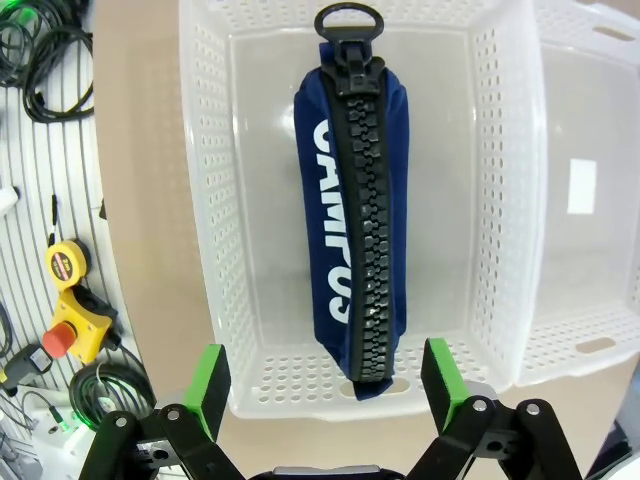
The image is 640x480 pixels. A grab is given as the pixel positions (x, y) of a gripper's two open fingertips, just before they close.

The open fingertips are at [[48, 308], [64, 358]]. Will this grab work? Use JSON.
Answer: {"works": true}

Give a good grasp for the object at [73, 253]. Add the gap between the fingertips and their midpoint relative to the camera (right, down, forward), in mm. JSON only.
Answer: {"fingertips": [[51, 281], [97, 279]], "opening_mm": 87, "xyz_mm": [-332, 45, 407]}

